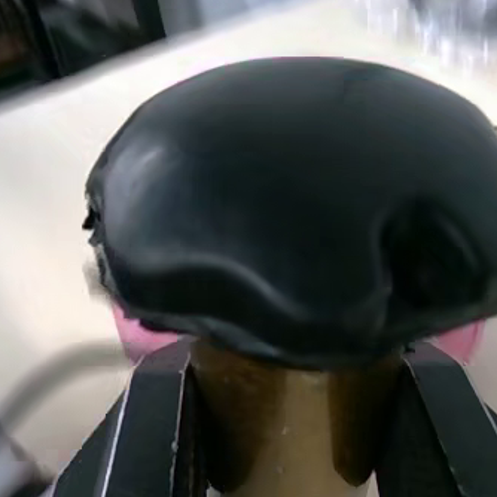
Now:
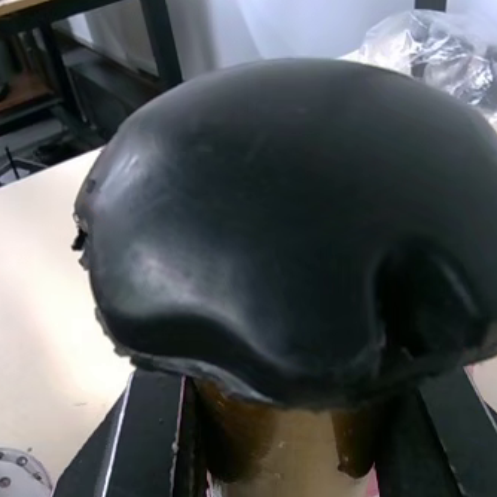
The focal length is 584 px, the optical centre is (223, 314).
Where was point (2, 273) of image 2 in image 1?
out of view
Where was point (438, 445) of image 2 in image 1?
on the gripper
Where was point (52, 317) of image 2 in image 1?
[13, 258]
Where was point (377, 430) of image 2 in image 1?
on the gripper
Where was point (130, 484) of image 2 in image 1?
on the gripper
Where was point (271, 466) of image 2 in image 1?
on the gripper
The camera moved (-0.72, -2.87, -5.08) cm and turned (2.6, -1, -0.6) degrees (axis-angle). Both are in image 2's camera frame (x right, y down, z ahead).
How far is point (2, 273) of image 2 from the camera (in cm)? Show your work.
Match in image 1: out of view, so can't triangulate
Depth by eye: about 58.8 cm
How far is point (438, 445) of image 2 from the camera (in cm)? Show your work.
Match in image 1: it moves with the camera, so can't triangulate
Depth by eye: about 6.4 cm
